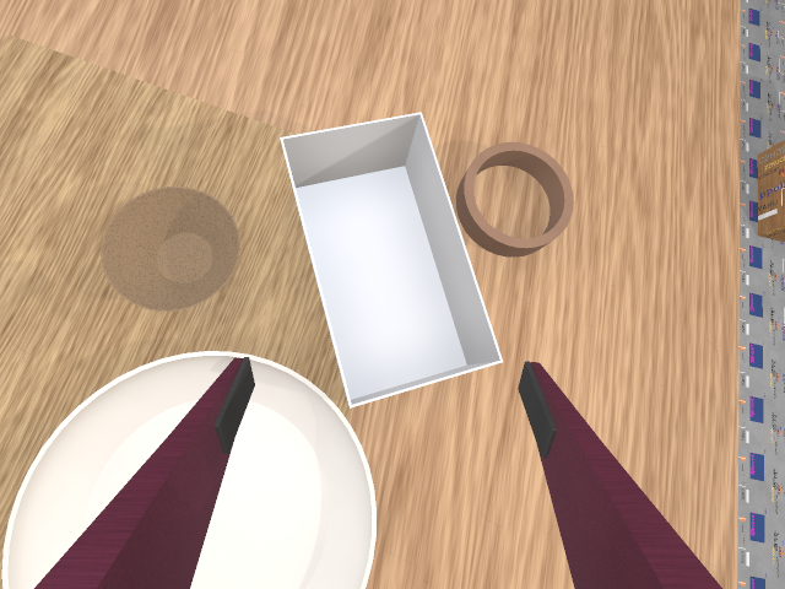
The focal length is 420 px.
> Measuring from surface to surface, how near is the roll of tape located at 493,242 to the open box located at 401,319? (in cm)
3 cm.
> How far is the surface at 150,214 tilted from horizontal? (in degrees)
46°.
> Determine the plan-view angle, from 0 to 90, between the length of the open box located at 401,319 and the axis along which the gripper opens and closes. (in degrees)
73°.
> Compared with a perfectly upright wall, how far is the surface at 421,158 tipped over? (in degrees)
0°.
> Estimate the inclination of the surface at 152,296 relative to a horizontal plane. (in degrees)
46°.
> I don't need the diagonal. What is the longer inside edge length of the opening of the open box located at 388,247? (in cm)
17 cm.
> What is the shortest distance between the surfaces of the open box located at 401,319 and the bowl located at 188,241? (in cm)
4 cm.
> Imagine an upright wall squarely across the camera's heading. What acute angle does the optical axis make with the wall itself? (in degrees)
14°.
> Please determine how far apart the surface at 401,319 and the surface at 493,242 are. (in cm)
9 cm.
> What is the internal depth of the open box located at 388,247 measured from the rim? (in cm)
7 cm.
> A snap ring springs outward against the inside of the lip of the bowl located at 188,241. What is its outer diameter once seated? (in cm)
9 cm.
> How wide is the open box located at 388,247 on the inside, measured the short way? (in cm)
9 cm.
